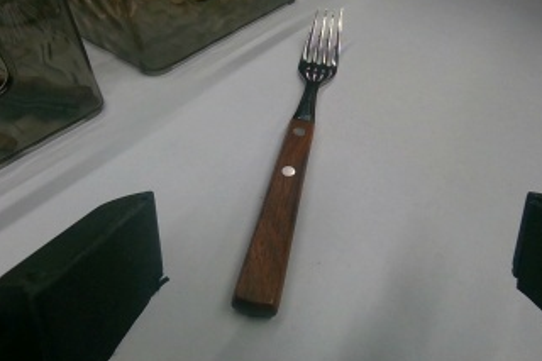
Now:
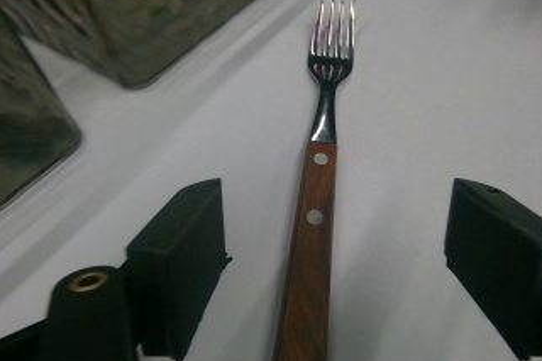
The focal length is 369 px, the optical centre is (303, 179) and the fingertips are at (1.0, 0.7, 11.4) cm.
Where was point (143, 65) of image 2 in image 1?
[161, 56]
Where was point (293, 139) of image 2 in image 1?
[279, 122]
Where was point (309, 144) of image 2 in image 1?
[291, 123]
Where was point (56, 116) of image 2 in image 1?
[87, 85]
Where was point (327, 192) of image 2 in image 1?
[302, 155]
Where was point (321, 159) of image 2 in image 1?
[299, 132]
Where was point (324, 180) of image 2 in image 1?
[300, 146]
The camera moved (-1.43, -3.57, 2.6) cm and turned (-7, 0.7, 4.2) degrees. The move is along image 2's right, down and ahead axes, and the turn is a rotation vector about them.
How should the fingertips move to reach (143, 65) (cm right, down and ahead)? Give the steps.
Match in image 1: (161, 56)
Lens distortion: small
Without the rotation = (161, 56) rotated by (7, -0.7, -4.2) degrees = (138, 15)
Disparity in y = 15 − 65 = -50 px
Pixels from centre = 15 − 179 = -164 px
Depth = (focal length × move down − pixels from centre × move ahead) / disparity = (369 × (-3.57) − (-164) × 2.6) / (-50) = (-1317.33 − (-426.4)) / (-50) = -890.93 / (-50) = 17.8 cm
Right of the camera = (x − centre x) × depth / focal length = (143 − 303) × 17.8 / 369 = -7.7 cm
Down from the camera = (y − centre y) × depth / focal length = (65 − 179) × 17.8 / 369 = -5.5 cm
From the fingertips = (right, down, depth) − fingertips = (-7.7, -5.5, 17.8) − (1.0, 0.7, 11.4) = (-8.7, -6.2, 6.4) cm
Between the fingers? no
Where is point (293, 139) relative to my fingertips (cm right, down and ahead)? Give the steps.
Match in image 1: (279, 122)
Lens distortion: small
Without the rotation = (279, 122) rotated by (7, -0.7, -4.2) degrees = (268, 77)
Disparity in y = 77 − 139 = -62 px
Pixels from centre = 77 − 179 = -102 px
Depth = (focal length × move down − pixels from centre × move ahead) / disparity = (369 × (-3.57) − (-102) × 2.6) / (-62) = (-1317.33 − (-265.2)) / (-62) = -1052.13 / (-62) = 17.0 cm
Right of the camera = (x − centre x) × depth / focal length = (293 − 303) × 17.0 / 369 = -0.5 cm
Down from the camera = (y − centre y) × depth / focal length = (139 − 179) × 17.0 / 369 = -1.8 cm
From the fingertips = (right, down, depth) − fingertips = (-0.5, -1.8, 17.0) − (1.0, 0.7, 11.4) = (-1.5, -2.5, 5.6) cm
Between the fingers? no
